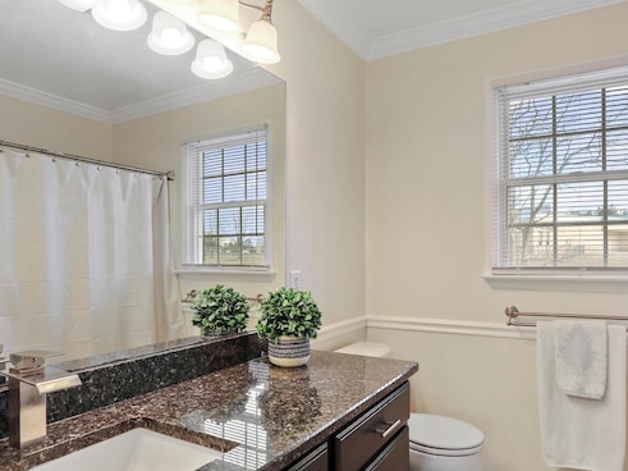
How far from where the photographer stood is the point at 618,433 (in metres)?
2.03

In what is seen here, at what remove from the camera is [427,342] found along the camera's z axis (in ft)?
8.44

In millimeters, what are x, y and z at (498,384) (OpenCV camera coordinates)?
(984, 798, 2383)

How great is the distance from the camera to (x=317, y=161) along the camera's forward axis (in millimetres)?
2290

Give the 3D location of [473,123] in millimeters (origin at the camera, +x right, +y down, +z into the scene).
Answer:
(870, -608, 2473)

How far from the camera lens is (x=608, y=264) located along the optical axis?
2180 millimetres

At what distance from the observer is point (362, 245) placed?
276cm

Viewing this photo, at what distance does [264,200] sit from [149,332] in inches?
28.7

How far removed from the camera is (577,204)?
2266 millimetres

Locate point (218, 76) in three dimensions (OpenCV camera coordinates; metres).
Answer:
(-0.36, -0.60, 1.72)

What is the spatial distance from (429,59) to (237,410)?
7.38 ft

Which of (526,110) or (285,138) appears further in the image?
(526,110)

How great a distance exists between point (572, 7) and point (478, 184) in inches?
37.7

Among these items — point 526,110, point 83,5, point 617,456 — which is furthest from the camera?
point 526,110

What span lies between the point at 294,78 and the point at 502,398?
1.95 meters

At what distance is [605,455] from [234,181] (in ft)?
6.85

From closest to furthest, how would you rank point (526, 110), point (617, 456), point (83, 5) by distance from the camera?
point (83, 5) → point (617, 456) → point (526, 110)

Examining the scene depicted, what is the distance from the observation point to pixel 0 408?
3.09ft

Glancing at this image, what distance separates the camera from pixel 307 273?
217 centimetres

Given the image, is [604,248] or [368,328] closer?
[604,248]

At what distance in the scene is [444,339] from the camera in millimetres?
2528

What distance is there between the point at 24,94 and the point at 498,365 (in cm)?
235
